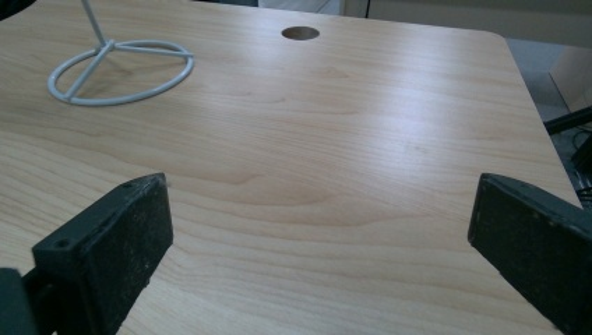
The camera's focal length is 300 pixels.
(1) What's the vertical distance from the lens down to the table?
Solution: ~0.147 m.
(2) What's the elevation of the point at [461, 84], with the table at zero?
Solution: ~0.000 m.
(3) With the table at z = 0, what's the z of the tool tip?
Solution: ~0.064 m.
